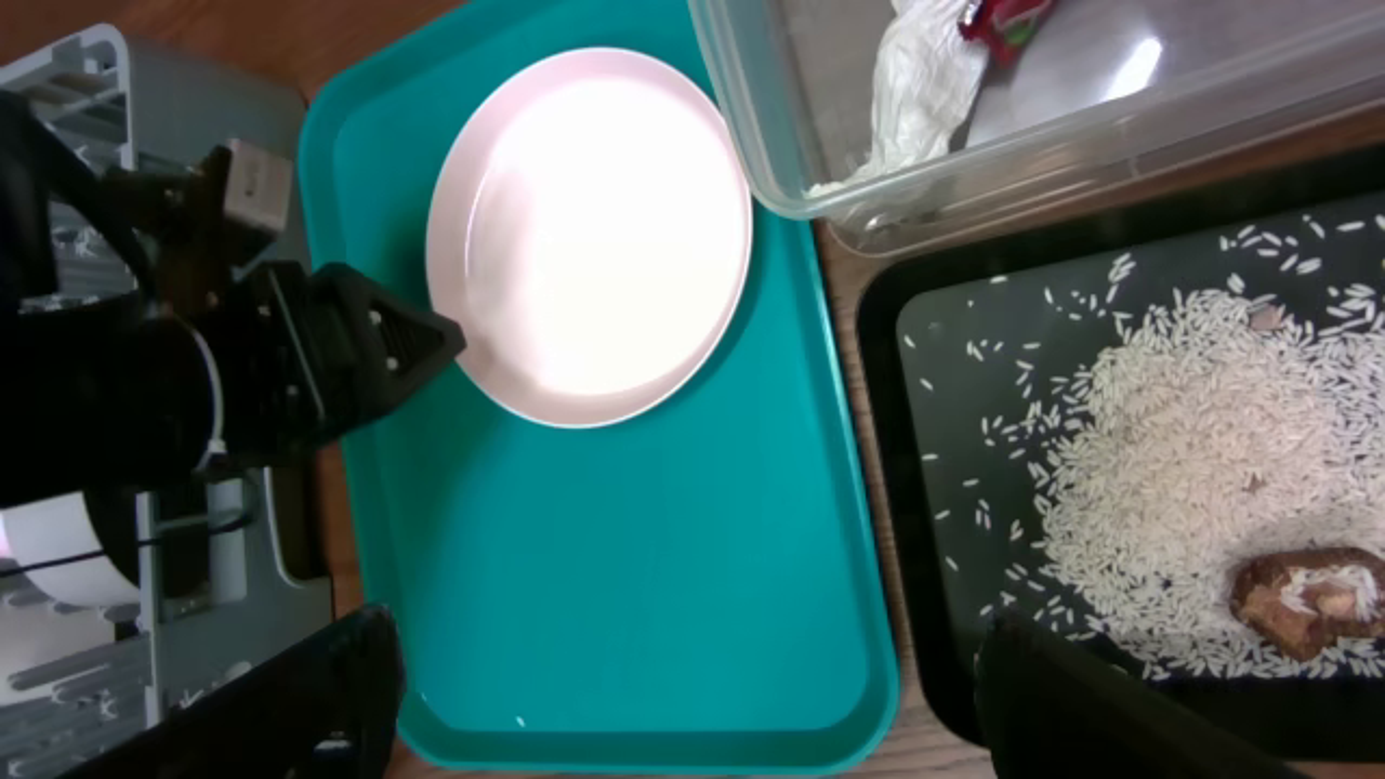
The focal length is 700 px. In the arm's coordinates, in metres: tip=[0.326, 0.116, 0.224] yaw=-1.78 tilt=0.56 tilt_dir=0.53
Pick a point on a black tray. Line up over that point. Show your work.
Black tray: pixel (1310, 721)
Spot straight below the gripper: (891, 457)
Gap right in the image ≈ 0.146 m
Gap up in the image ≈ -0.085 m
Image right, in the arm's axes = (cos(yaw), sin(yaw)) = (cos(-1.78), sin(-1.78)) = (-0.208, -0.978)
Image up, in the arm's axes = (-sin(yaw), cos(yaw)) = (0.978, -0.208)
Move = gap right × image right + gap up × image up = 0.146 × (-0.208, -0.978) + (-0.085) × (0.978, -0.208) = (-0.113, -0.125) m
Target = tip + move = (0.326, 0.116) + (-0.113, -0.125) = (0.213, -0.009) m
Distance to move = √((-0.113)² + (-0.125)²) = 0.169 m
Already lined up (within 0.02 m)? 0.169 ≥ 0.02, so no
